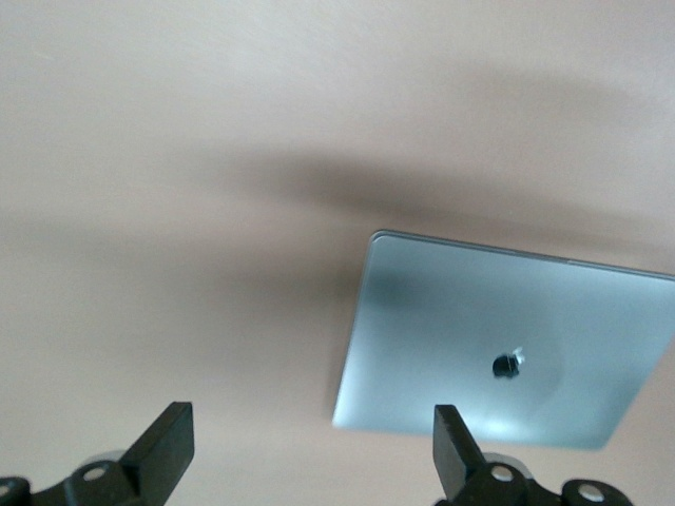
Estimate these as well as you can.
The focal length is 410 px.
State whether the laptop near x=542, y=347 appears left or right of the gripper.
Right.
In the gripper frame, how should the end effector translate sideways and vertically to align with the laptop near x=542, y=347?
0.199 metres to the right / 0.041 metres down.
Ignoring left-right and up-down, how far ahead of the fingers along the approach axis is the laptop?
Around 0.214 metres.
